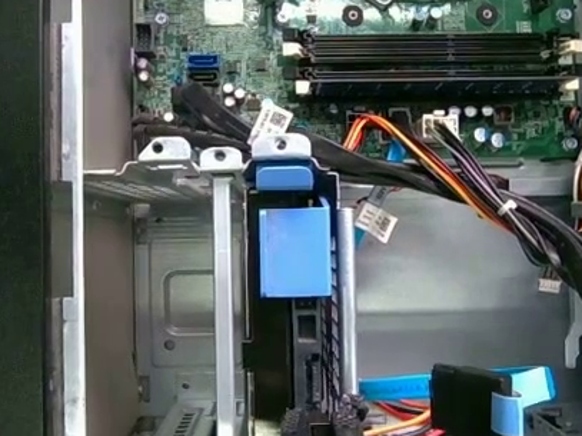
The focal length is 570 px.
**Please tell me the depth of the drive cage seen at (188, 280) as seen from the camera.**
31.8cm.

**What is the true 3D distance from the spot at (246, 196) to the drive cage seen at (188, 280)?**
16.0cm.

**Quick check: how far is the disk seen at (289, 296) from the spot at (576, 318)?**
16.8cm.

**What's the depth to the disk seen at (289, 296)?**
16.7cm.

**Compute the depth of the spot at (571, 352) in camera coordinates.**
26.6cm.

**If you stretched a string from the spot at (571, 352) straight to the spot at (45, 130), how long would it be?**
24.5cm.

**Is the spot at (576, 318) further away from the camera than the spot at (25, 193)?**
Yep.

